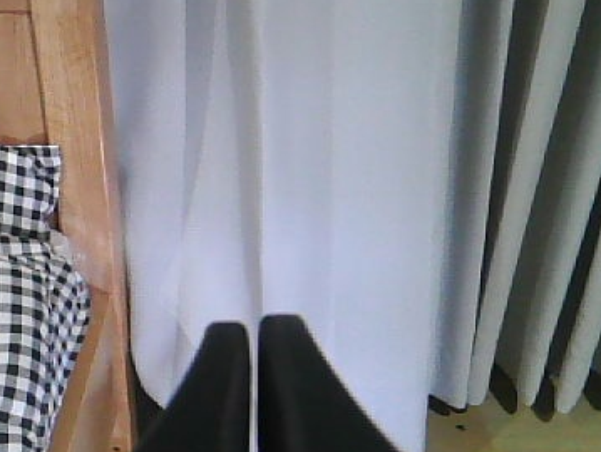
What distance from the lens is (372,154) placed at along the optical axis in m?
1.00

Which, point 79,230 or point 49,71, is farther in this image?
point 79,230

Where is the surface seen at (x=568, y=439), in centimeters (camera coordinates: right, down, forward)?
(42.1, 33.5, 137.8)

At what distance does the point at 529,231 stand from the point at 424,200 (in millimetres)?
298

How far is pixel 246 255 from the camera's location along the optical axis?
1025mm

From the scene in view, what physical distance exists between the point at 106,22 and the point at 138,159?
0.17 metres

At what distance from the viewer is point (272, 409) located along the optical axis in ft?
0.33

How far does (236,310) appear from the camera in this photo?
1.05m

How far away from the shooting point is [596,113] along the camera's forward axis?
1.10 metres

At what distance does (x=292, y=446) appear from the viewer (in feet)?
0.29

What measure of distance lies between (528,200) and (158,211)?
513 millimetres

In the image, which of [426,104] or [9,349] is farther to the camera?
[426,104]

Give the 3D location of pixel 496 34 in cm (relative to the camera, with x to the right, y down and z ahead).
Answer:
(24.0, -23.5, 102.4)

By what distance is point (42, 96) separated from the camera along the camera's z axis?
854mm

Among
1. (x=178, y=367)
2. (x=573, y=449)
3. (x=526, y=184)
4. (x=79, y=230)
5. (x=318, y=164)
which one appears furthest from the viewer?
(x=573, y=449)

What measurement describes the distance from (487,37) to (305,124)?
26.4cm

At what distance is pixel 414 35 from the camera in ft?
3.06

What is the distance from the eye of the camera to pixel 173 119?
98.9 centimetres

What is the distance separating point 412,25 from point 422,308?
36.6 cm

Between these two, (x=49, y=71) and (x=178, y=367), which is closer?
(x=49, y=71)

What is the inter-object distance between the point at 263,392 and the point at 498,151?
108.6 centimetres

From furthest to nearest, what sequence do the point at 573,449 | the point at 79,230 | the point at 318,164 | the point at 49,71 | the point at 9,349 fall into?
the point at 573,449
the point at 318,164
the point at 79,230
the point at 49,71
the point at 9,349

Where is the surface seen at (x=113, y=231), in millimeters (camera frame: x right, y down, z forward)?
(-217, 7, 956)
